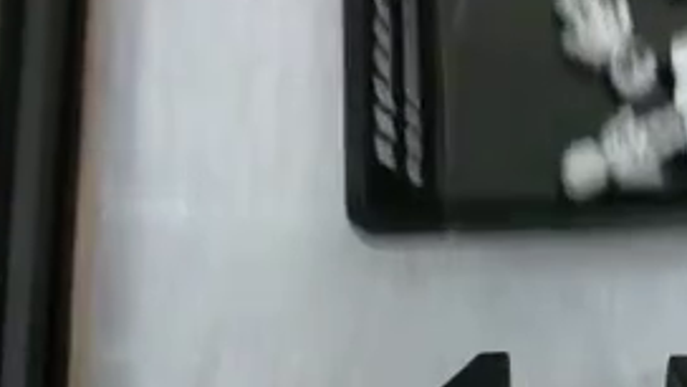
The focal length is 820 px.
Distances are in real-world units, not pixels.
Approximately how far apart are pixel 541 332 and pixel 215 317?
91 millimetres

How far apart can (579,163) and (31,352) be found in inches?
6.13

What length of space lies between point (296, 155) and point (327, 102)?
0.017 metres

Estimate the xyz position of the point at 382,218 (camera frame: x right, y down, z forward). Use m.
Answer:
(0.009, 0.006, 0.178)

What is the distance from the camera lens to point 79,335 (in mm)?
246

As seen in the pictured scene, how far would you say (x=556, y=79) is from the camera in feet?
0.738

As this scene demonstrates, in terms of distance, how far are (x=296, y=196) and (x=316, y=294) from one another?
0.029m

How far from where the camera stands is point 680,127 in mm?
208

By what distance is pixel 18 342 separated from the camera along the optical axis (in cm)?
23.9

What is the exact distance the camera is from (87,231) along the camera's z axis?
0.823 ft

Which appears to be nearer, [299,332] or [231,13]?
[299,332]

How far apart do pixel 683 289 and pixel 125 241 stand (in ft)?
0.517

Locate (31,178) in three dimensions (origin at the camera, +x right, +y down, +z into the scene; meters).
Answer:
(-0.083, -0.003, 0.246)

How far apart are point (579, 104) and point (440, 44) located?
0.043 metres

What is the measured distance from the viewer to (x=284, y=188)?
241 millimetres

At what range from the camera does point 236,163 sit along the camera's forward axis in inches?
9.65

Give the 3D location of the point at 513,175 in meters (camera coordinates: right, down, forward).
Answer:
(0.047, -0.005, 0.223)

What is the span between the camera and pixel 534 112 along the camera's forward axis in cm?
22.5

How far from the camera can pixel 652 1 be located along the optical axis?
22.3 cm
